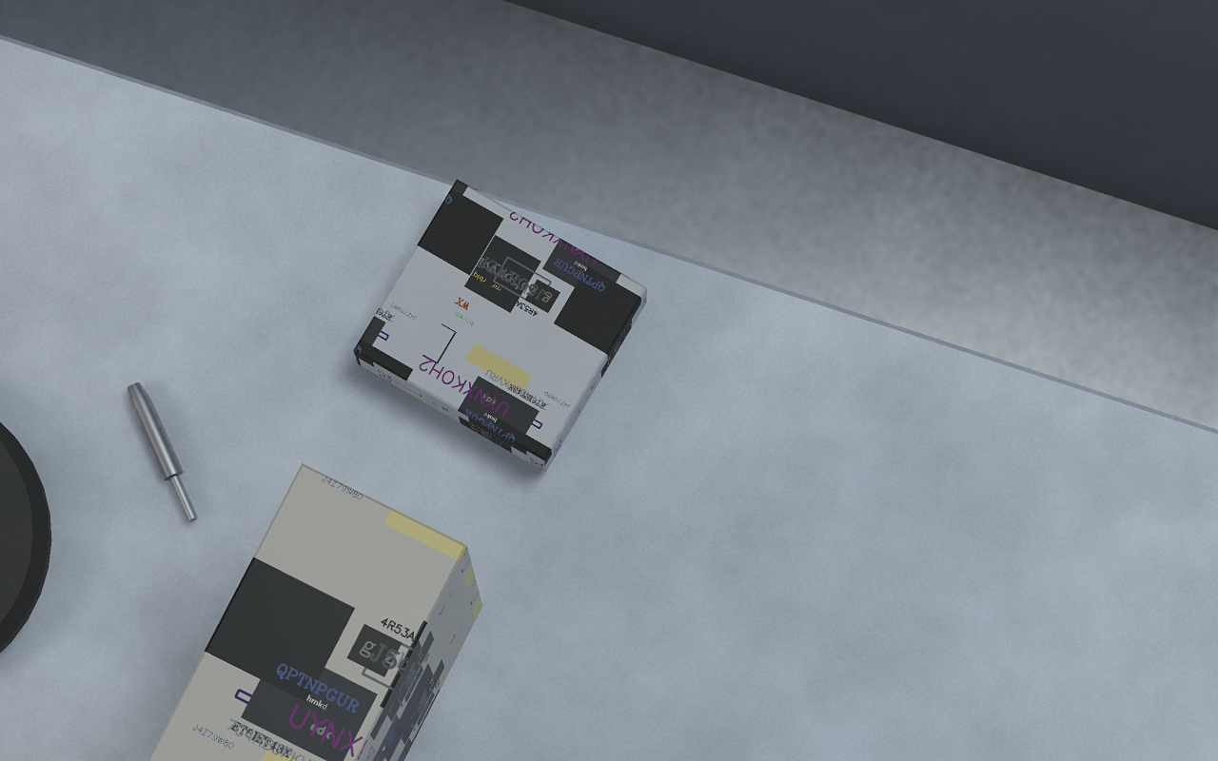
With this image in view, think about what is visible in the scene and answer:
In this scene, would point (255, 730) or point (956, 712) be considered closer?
point (255, 730)

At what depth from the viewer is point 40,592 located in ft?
4.920

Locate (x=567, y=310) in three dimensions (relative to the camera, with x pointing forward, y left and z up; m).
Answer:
(1.495, 0.015, 0.025)

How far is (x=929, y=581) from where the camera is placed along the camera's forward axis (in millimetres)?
1509

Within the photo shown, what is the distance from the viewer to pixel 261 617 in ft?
4.387

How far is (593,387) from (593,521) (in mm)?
49

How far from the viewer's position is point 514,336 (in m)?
1.494

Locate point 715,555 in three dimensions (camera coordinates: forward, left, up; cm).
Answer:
(151.0, -3.8, -6.3)

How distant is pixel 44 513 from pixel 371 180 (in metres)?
0.171

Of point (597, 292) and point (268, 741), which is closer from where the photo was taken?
point (268, 741)

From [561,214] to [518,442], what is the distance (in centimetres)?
81.9

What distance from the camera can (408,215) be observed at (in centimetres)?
153.2

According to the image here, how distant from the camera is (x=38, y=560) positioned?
1493 millimetres

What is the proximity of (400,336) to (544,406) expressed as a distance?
0.058m

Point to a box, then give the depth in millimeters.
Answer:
(500, 325), 1494 millimeters

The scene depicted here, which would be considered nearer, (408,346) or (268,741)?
(268,741)

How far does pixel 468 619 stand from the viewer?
58.14 inches

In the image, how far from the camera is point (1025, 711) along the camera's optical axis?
1501 mm
